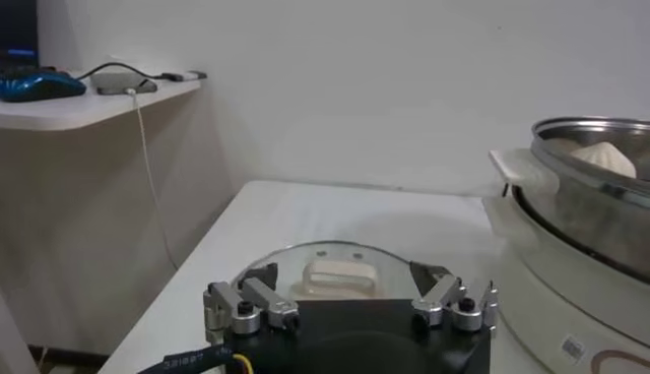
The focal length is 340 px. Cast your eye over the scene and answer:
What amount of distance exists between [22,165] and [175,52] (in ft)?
1.669

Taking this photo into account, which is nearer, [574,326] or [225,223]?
[574,326]

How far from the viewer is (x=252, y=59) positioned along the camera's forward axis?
658mm

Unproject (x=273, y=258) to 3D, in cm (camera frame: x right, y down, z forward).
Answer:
(-7.6, 9.7, 49.2)

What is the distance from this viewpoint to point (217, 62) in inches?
26.36

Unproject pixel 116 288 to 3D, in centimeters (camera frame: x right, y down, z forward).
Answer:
(-59.9, 27.3, 95.2)

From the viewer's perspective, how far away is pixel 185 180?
78.3 cm

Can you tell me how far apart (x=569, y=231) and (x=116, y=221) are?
3.071 ft

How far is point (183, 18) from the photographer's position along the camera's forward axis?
0.645 metres

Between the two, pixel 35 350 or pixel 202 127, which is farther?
pixel 35 350

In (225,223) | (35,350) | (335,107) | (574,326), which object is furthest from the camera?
(35,350)

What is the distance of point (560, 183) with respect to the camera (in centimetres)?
29.9

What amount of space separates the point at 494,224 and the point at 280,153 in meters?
0.483

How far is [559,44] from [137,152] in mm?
878

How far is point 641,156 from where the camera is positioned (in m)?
0.431

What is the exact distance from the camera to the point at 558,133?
408mm

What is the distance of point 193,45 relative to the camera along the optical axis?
0.662 m

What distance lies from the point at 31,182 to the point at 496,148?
1.092 meters

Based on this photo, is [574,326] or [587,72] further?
[587,72]

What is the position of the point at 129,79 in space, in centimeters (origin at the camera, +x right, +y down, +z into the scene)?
(-31.1, -17.9, 52.9)

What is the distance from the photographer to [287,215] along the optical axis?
2.010 ft

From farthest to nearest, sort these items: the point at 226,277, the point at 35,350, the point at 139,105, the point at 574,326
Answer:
the point at 35,350 > the point at 139,105 > the point at 226,277 > the point at 574,326

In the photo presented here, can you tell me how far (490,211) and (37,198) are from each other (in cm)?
104.1
